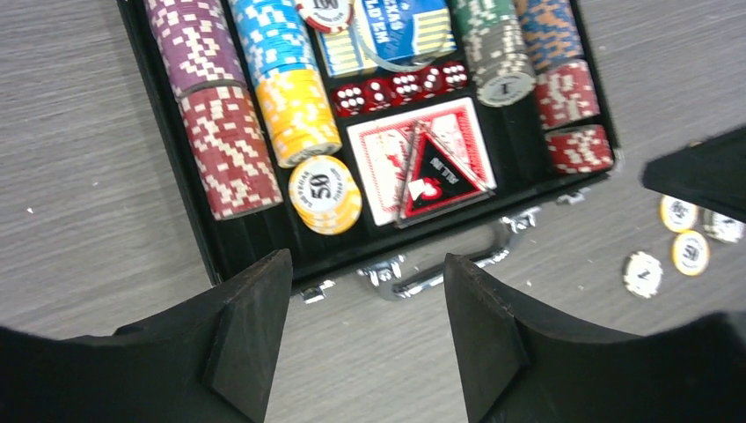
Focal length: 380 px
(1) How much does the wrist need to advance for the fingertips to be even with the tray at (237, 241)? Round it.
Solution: 0.05 m
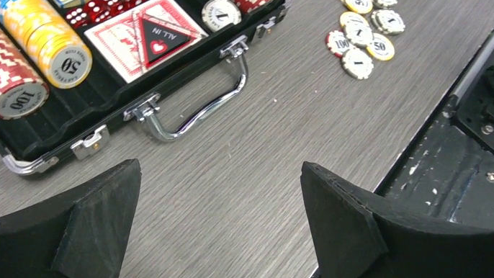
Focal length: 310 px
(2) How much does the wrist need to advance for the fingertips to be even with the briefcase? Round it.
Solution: 0.05 m
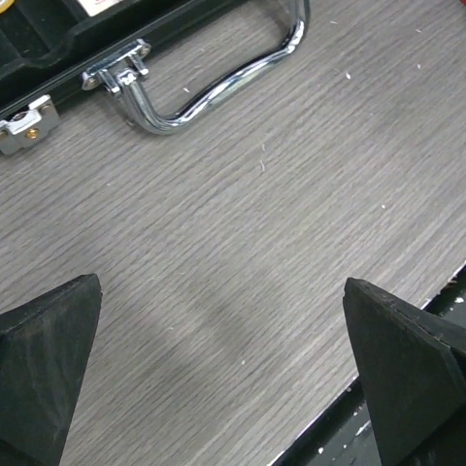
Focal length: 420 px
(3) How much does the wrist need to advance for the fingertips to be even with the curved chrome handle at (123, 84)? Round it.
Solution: 0.08 m
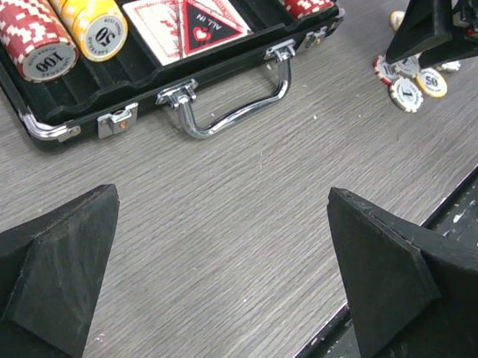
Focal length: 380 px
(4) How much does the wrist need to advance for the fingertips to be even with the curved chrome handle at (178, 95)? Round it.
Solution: 0.12 m
